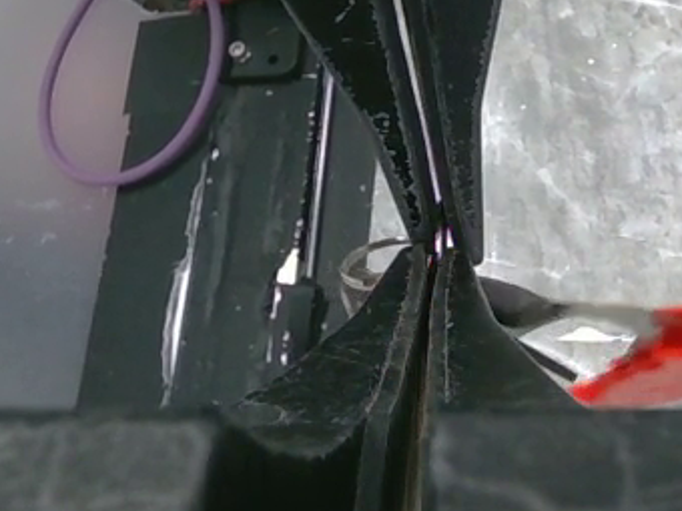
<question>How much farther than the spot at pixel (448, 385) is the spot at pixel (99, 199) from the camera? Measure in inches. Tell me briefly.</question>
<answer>Around 15.9 in, I think.</answer>
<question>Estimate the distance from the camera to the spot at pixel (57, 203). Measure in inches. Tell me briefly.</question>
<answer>It's about 19.6 in away.</answer>
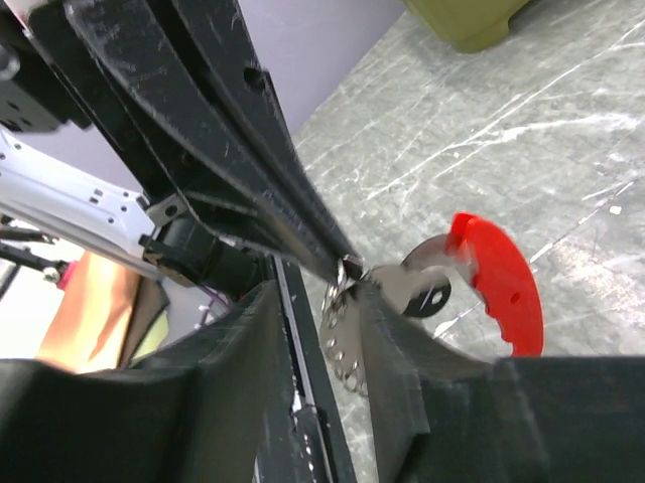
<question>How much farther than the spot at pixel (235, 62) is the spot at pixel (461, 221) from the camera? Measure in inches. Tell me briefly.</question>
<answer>Around 1.2 in, I think.</answer>
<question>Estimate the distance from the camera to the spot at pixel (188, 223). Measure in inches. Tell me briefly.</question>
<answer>It's about 18.2 in away.</answer>
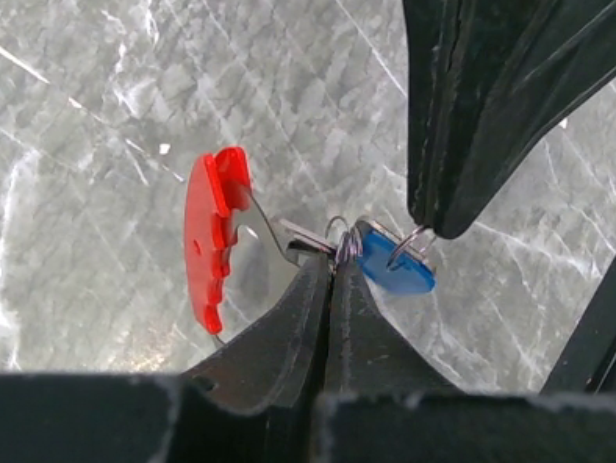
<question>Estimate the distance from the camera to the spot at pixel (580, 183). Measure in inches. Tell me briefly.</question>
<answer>It's about 14.5 in away.</answer>
